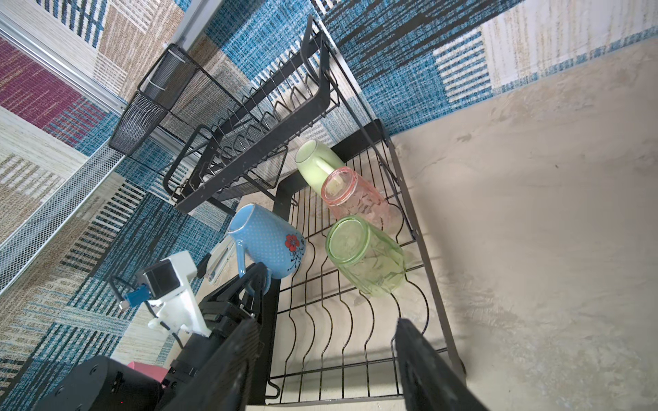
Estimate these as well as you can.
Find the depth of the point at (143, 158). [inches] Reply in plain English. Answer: The point at (143, 158) lies at roughly 28.4in from the camera.
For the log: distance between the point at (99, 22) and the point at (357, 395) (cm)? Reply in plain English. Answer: Straight-line distance, the point at (99, 22) to the point at (357, 395): 80.6cm.
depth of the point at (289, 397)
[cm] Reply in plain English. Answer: In camera coordinates, the point at (289, 397) has a depth of 33.8cm.
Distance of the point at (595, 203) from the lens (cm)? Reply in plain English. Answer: From the lens, the point at (595, 203) is about 25.0cm away.
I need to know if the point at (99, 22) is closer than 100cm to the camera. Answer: Yes.
